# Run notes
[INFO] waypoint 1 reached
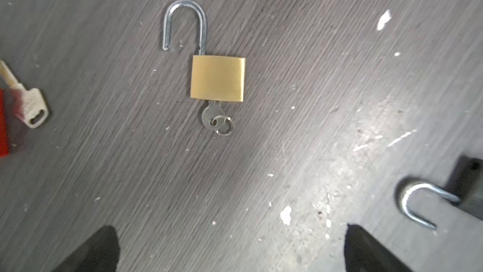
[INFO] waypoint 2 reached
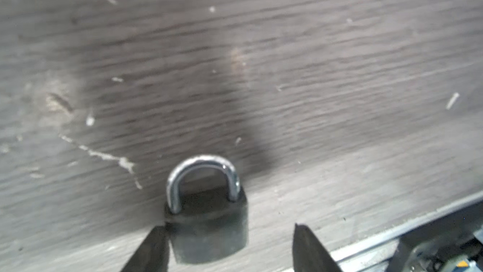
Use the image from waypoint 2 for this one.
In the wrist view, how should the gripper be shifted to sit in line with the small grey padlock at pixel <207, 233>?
7 mm to the left / 4 mm up
